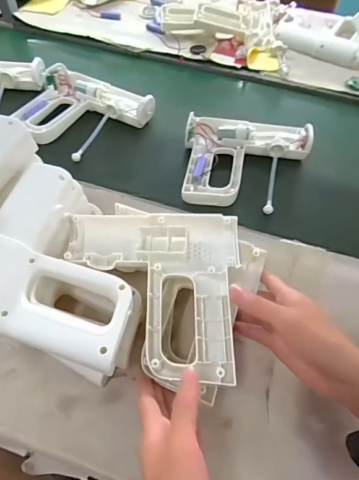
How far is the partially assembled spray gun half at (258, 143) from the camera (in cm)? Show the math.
Edge pixels: (184, 136), (311, 149)
True size ≈ 20.9 cm
Size in the image = √((311 - 184)² + (149 - 136)²) = 128 px
Focal length ≈ 360 px
Distance = focal length · true size / size in the image = 360 · 20.9 / 128 = 58.8 cm
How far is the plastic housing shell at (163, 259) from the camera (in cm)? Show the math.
Edge pixels: (64, 258), (239, 258)
True size ≈ 19.1 cm
Size in the image = 239 - 64 = 175 px
Distance = focal length · true size / size in the image = 360 · 19.1 / 175 = 39.3 cm
